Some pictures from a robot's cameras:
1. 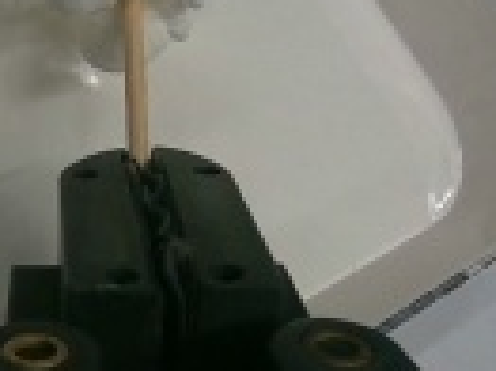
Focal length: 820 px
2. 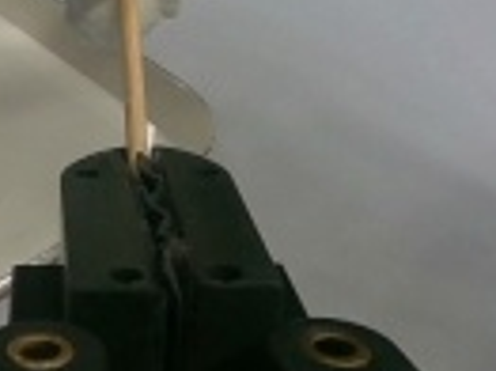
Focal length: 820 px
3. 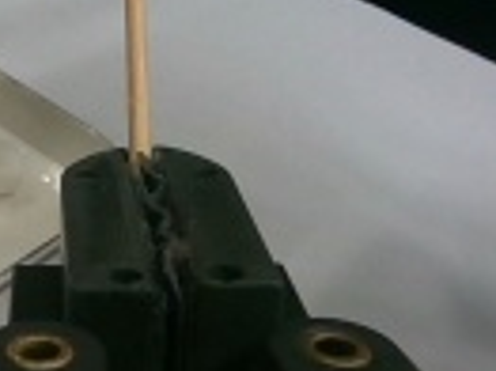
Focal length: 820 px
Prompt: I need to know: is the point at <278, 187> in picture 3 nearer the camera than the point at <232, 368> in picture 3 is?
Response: No

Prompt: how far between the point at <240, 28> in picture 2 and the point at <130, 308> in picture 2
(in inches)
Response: ~12.5 inches

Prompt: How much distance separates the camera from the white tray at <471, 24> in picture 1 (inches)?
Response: I'd say 6.6 inches.

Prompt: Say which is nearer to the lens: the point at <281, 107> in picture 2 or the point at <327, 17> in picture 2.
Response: Should be the point at <281, 107> in picture 2.

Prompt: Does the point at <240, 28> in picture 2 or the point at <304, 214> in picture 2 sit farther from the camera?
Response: The point at <240, 28> in picture 2 is deeper.

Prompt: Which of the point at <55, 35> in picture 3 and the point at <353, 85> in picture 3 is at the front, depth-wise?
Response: The point at <55, 35> in picture 3 is closest.

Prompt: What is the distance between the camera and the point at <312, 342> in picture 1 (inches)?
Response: I'd estimate 2.9 inches.

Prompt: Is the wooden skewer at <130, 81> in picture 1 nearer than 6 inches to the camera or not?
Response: Yes

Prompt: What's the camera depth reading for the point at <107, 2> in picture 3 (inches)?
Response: The point at <107, 2> in picture 3 sits about 17.6 inches away.

